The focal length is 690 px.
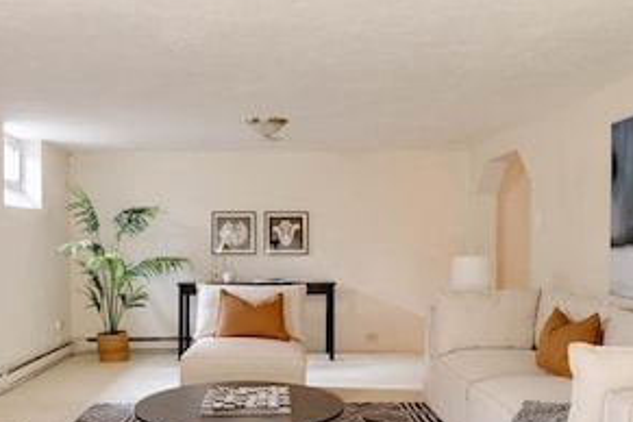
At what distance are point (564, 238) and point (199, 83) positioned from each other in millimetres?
2802

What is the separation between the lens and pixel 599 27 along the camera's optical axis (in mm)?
3294

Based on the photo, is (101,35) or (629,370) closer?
(629,370)

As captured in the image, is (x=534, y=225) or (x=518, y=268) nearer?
(x=534, y=225)

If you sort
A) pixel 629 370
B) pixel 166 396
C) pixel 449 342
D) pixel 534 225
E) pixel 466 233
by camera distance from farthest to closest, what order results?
1. pixel 466 233
2. pixel 534 225
3. pixel 449 342
4. pixel 166 396
5. pixel 629 370

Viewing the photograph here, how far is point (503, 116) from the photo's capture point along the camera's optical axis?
18.1ft

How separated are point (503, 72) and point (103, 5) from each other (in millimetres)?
2349

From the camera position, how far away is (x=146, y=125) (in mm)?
5512

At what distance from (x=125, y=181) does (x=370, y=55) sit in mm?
4337

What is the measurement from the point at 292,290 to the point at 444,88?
213 cm

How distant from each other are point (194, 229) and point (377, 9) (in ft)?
15.8

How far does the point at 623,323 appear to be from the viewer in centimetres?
367

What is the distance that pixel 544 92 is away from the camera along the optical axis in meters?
4.66

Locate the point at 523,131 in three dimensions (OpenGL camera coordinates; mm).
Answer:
(1655, 633, -5931)

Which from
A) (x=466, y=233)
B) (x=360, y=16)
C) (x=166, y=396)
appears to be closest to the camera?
(x=360, y=16)

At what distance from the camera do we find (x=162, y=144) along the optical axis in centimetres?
667

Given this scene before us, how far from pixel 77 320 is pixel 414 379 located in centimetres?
366

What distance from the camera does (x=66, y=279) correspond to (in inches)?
276

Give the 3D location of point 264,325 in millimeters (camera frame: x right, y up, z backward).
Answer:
(-416, -888, -5309)

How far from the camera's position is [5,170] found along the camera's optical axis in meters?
5.73

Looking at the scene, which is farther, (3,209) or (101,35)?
(3,209)

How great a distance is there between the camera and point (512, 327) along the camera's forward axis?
4.73m

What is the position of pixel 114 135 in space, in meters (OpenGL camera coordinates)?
(-1.81, 0.66, -6.05)
